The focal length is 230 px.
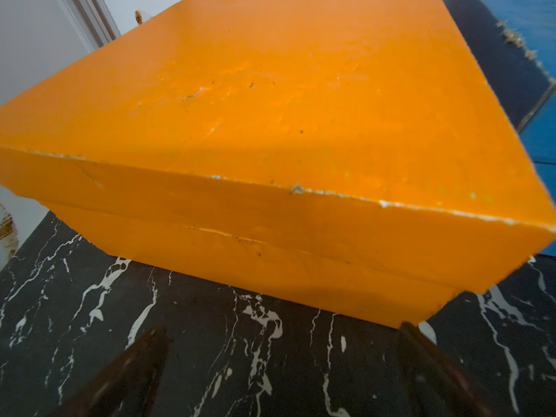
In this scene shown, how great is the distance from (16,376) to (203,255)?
0.148 metres

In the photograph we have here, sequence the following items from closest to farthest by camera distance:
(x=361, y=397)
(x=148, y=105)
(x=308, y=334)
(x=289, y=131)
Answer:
(x=289, y=131)
(x=148, y=105)
(x=361, y=397)
(x=308, y=334)

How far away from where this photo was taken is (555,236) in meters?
0.058

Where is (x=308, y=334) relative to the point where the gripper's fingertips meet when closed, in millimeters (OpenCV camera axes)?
(17, 30, 60)

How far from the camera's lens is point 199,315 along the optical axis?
0.170m

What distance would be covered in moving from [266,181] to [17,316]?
235mm

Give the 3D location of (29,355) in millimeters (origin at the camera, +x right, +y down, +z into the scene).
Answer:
(-170, 94, 166)

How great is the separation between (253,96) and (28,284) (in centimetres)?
23.8

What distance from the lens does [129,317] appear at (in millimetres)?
174

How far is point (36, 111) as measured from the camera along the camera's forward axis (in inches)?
4.87

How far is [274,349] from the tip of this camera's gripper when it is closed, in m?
0.068

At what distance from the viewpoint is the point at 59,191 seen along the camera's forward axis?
0.406ft

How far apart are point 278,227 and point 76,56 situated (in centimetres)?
42.9

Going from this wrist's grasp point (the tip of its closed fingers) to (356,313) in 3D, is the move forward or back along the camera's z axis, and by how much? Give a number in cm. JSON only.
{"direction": "forward", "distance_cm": 5.3}

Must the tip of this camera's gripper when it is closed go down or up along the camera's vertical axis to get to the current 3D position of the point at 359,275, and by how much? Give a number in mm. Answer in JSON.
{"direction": "up", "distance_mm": 20}

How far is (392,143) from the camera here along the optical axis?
80 millimetres

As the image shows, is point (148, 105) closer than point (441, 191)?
No

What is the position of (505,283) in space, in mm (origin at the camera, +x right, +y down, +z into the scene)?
(162, 50, 162)

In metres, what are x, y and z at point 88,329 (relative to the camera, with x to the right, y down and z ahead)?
(-0.135, 0.081, 0.172)

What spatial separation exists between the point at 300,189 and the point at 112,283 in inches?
7.58

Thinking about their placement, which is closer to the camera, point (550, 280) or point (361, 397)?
point (361, 397)

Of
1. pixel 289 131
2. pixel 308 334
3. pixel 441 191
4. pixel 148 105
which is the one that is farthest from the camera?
pixel 308 334

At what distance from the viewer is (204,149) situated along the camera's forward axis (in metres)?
0.090

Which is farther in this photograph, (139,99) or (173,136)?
(139,99)

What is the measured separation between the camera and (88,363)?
159mm

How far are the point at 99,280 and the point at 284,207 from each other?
0.631ft

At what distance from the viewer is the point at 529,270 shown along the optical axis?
165 millimetres
